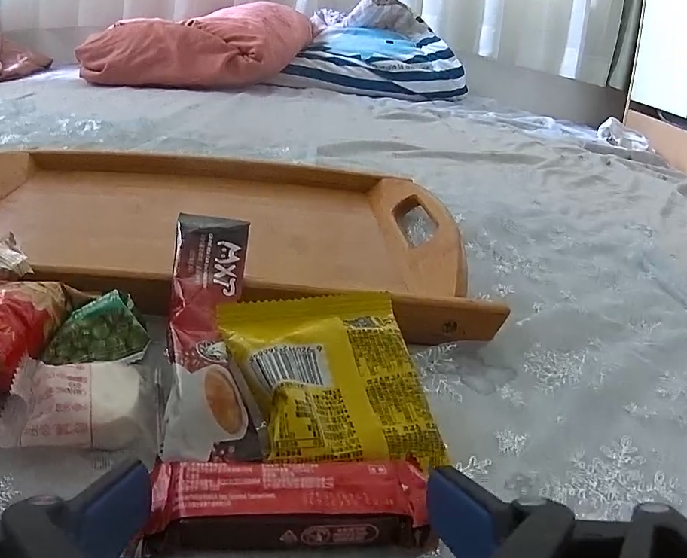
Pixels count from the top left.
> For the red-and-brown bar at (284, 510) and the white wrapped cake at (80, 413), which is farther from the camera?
the white wrapped cake
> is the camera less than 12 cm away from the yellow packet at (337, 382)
no
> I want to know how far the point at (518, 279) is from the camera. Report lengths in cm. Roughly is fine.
approx. 38 cm
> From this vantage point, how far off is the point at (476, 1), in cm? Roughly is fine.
approx. 160 cm
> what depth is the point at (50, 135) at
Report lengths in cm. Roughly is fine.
approx. 59 cm
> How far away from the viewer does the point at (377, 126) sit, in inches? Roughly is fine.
approx. 36 in
